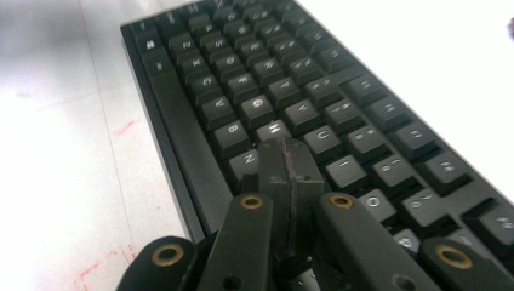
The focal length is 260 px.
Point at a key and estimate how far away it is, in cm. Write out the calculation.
Location: (347, 173)
Endpoints: (338, 160), (356, 189)
Span in pixels = √((356 − 338)² + (189 − 160)²) = 34 px
Real span ≈ 1.5 cm
Depth = focal length × real span / span in pixels = 260 × 1.5 / 34 = 11.5 cm
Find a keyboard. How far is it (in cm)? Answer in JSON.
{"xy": [250, 79], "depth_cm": 15.1}
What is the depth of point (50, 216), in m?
0.132
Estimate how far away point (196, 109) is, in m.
0.146
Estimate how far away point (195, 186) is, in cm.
12.0
